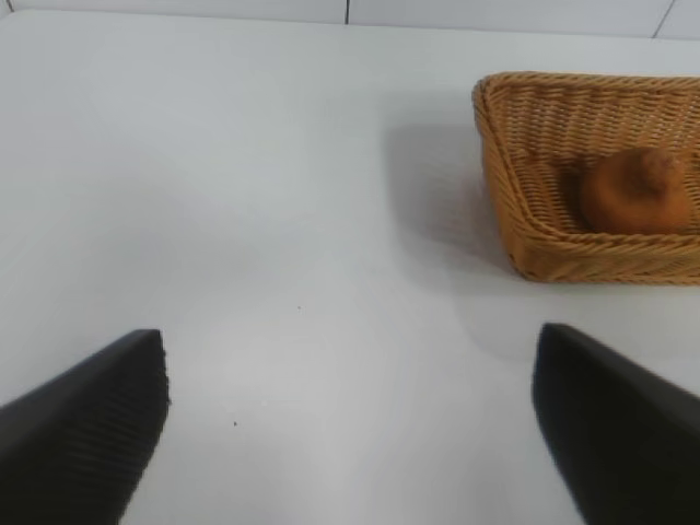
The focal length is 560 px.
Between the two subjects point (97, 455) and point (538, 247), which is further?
point (538, 247)

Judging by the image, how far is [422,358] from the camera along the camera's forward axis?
16.08 inches

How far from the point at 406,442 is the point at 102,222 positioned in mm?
297

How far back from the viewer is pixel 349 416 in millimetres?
378

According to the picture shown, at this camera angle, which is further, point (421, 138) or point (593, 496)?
point (421, 138)

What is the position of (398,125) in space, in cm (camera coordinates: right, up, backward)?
(4.2, 12.4, -56.8)

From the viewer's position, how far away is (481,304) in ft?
1.45

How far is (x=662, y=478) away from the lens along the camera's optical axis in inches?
3.11

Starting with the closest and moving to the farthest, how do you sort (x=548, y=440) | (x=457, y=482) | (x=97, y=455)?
1. (x=97, y=455)
2. (x=548, y=440)
3. (x=457, y=482)

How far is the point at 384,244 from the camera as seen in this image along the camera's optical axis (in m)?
0.47

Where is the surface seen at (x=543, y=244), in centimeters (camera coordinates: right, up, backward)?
(12.4, 0.3, -37.8)

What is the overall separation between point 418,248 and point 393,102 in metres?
0.19

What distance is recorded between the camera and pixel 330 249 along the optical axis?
46.4cm

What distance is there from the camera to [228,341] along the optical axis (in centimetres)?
40.6

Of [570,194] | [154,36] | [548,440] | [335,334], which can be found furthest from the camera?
[154,36]

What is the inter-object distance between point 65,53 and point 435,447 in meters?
0.54

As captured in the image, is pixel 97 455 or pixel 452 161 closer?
pixel 97 455

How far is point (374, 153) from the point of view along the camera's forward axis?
0.54 metres

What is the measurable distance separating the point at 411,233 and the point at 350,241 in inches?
2.11

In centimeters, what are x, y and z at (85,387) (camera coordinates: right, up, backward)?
(-4.4, -2.2, -9.1)

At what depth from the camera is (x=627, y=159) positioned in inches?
19.44

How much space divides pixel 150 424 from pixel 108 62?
0.58 m

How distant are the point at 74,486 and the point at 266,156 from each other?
1.501 feet
